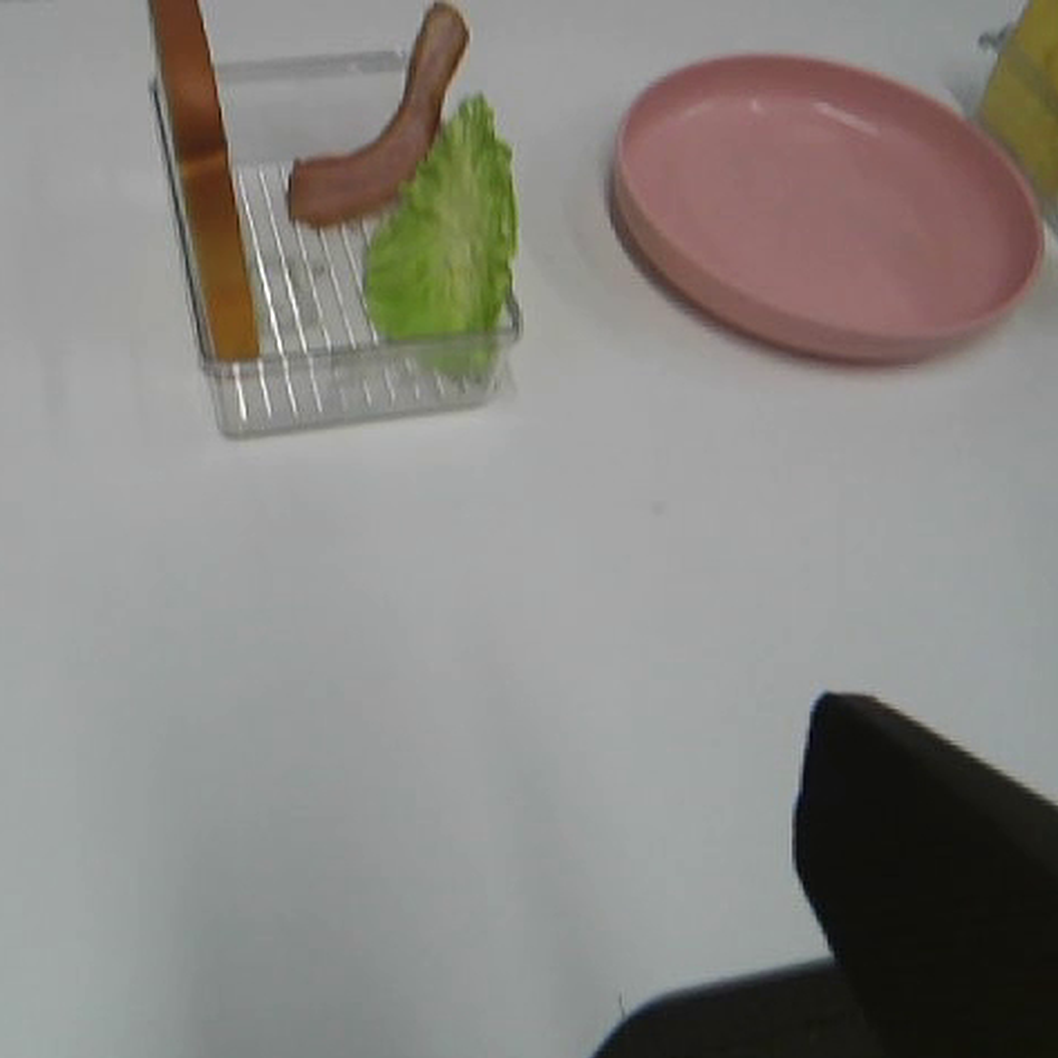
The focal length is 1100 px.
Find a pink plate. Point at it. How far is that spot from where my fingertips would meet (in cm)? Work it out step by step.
Where the fingertips would meet: at (375, 778), depth ≈ 12.1 cm
Pink plate: at (819, 202), depth ≈ 57.7 cm
Forward = object depth − fingertip depth = 57.7 − 12.1 = 45.6 cm
Right of the fingertips ≈ 23.0 cm
Down from the fingertips ≈ -18.0 cm
Straight-line distance = √(forward² + right² + down²) = √(45.6² + 23.0² + (-18.0)²) = 54.2 cm
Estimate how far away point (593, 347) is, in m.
0.512
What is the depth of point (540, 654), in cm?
41.6
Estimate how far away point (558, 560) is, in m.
0.441
